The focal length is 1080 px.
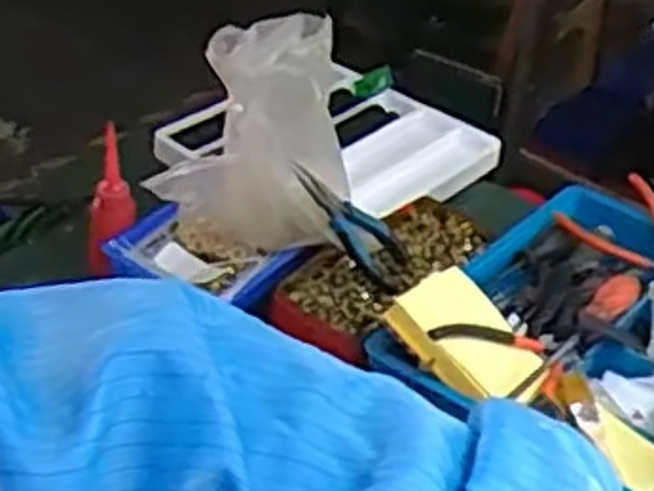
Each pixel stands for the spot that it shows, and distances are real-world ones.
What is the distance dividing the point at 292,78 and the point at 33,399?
728 mm

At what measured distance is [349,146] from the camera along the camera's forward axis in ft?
4.256

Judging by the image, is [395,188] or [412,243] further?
[395,188]

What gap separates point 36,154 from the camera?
1.759m

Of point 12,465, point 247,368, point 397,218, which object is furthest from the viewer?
point 397,218

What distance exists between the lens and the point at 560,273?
1.088 meters

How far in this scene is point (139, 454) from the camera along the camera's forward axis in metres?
0.253

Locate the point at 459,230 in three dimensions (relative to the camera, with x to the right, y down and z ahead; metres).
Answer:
(0.136, -0.016, 1.126)

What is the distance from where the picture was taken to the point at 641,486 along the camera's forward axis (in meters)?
0.880

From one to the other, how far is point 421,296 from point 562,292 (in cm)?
15.3

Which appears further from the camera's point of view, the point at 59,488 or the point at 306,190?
the point at 306,190

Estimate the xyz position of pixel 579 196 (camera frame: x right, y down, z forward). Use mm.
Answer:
(265, -52, 1158)

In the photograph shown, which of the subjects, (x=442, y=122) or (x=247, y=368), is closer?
(x=247, y=368)

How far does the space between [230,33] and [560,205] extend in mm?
410

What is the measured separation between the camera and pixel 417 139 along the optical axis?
1.304 metres

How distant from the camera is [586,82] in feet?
7.071

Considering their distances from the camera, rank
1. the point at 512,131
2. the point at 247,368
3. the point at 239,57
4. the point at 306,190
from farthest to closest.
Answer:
the point at 512,131 > the point at 306,190 > the point at 239,57 > the point at 247,368

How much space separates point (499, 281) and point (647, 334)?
0.475ft

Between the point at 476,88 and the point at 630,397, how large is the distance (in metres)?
1.568

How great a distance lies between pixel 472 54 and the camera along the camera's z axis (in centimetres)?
285.4

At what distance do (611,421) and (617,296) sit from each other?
147mm

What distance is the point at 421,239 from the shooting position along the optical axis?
113.4 centimetres

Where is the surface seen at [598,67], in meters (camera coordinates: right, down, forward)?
(0.524, -0.345, 2.135)
